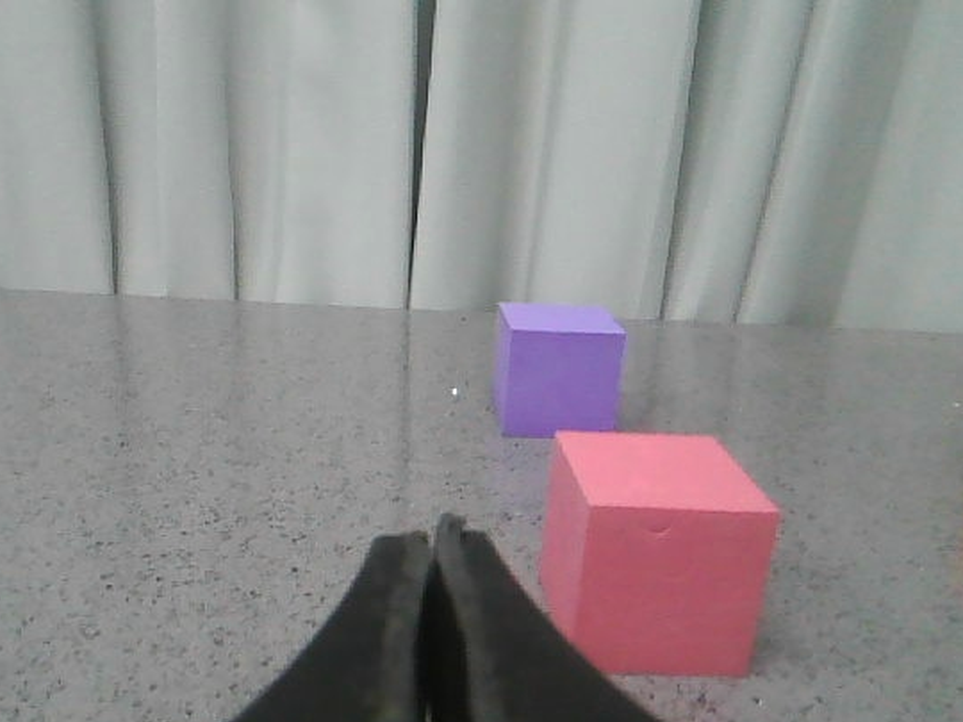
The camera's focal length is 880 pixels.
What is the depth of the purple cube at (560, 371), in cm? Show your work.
Real span ≈ 6.5 cm
Opposite edges: (497, 367), (620, 375)
Apparent span = √((620 − 497)² + (375 − 367)²) = 123 px
Distance from the camera = focal length × real span ÷ apparent span = 880 × 6.5 ÷ 123 = 46.5 cm
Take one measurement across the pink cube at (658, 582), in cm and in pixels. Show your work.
Real span ≈ 8.4 cm
Opposite edges: (655, 672), (663, 435)
Apparent span = √((663 − 655)² + (672 − 435)²) = 237 px
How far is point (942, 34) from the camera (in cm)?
67.1
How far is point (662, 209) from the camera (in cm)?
69.1
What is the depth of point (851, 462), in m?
0.473
